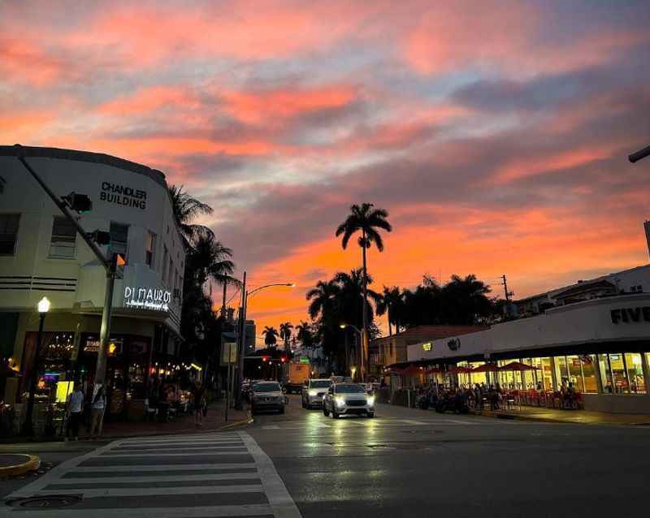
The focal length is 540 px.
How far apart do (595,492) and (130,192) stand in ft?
74.3

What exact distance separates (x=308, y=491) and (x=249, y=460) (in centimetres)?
373

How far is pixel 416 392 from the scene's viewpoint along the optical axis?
39.1 metres

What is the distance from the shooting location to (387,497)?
25.7ft

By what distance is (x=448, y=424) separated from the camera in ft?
71.2

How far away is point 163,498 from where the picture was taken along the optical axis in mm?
7984

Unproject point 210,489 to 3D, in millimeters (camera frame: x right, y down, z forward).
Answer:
(-1835, 3703, 8602)

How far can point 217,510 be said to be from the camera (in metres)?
7.21

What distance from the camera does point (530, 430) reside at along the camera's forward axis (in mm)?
18234

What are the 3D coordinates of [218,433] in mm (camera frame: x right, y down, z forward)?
(-3919, 6422, 19625)

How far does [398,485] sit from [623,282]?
48789mm

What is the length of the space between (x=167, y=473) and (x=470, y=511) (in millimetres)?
5852

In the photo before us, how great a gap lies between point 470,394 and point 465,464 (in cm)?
2425

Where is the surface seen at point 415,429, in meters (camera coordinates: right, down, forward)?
(3.25, 6.11, 19.22)

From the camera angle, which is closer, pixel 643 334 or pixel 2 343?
pixel 2 343

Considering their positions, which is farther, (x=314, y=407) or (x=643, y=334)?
(x=314, y=407)

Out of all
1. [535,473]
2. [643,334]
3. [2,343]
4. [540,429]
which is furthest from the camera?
[643,334]

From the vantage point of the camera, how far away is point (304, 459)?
11.6m

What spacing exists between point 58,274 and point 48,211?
2844 millimetres

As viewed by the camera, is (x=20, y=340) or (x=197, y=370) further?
(x=197, y=370)

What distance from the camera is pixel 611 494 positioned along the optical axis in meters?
7.88

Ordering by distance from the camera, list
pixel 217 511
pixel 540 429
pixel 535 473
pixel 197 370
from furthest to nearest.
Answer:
pixel 197 370 → pixel 540 429 → pixel 535 473 → pixel 217 511

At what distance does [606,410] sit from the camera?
27344mm
